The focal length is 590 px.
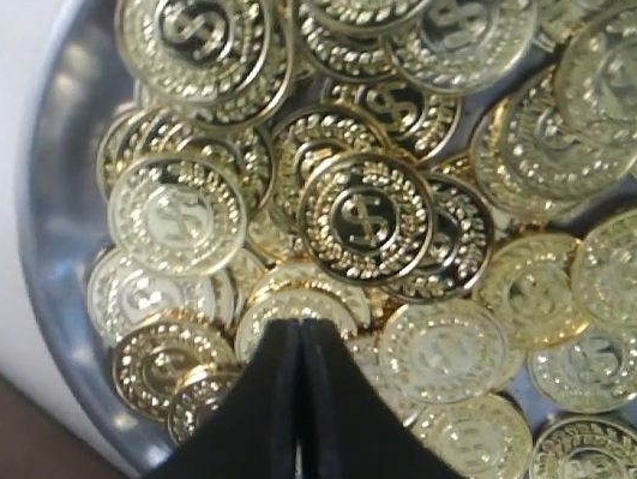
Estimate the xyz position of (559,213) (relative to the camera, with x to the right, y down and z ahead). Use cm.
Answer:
(5.9, -0.7, 14.8)

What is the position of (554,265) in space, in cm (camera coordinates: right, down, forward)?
(5.9, 0.6, 15.2)

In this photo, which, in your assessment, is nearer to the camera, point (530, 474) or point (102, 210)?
point (102, 210)

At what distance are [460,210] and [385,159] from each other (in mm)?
23

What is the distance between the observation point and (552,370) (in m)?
0.164

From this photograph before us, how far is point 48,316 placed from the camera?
0.550 feet

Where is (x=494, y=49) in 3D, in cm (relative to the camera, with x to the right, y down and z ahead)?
(3.9, -4.2, 13.0)

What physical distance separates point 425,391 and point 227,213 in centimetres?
7.3

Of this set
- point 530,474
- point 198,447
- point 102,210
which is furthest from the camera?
point 530,474

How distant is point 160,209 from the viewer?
0.147 metres

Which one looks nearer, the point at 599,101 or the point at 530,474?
the point at 599,101

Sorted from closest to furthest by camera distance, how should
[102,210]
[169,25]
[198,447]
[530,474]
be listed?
1. [198,447]
2. [169,25]
3. [102,210]
4. [530,474]

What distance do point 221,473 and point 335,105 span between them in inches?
3.72

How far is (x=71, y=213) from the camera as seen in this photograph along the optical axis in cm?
14.8

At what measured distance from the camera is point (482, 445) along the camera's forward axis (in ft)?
0.561

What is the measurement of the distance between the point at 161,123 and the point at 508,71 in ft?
0.268

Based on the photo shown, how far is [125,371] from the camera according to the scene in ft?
0.534

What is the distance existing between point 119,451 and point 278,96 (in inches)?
4.68

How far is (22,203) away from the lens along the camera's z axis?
14.6 centimetres

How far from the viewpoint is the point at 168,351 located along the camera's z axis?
0.160 m

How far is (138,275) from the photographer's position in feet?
0.505

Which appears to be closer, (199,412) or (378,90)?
(378,90)
